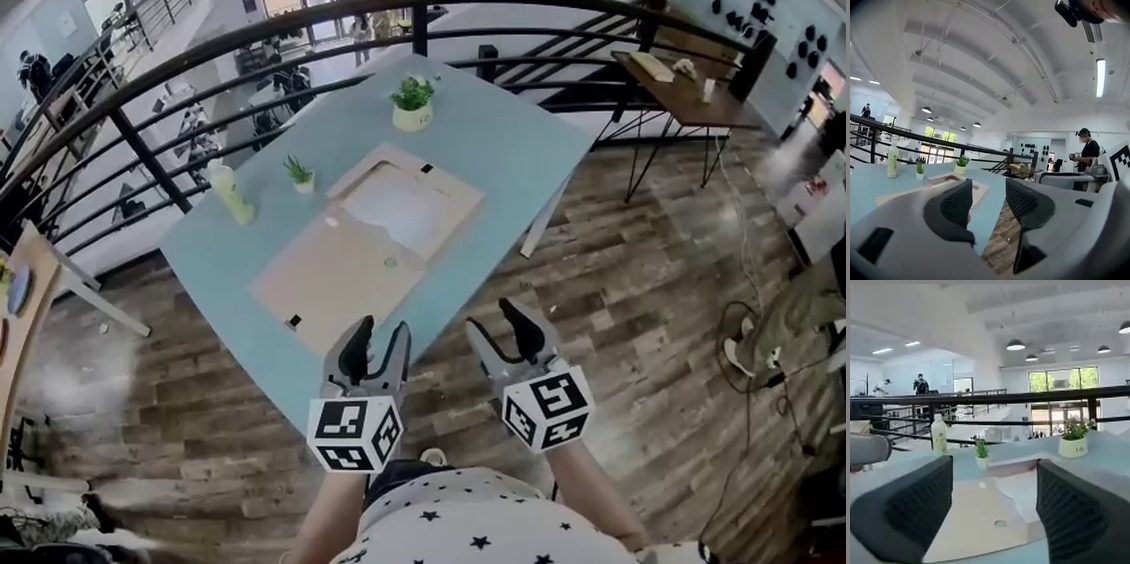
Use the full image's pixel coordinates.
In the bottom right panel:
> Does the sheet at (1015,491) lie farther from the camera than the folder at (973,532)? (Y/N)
Y
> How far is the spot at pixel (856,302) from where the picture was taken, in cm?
Depth: 201.1 cm.
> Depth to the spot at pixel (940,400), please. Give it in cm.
It's about 166.3 cm away.
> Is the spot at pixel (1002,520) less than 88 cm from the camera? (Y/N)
Y
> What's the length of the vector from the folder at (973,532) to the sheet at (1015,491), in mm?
About 193 mm, straight-line.
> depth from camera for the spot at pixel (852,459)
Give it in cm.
Somewhere near 14.3 cm.
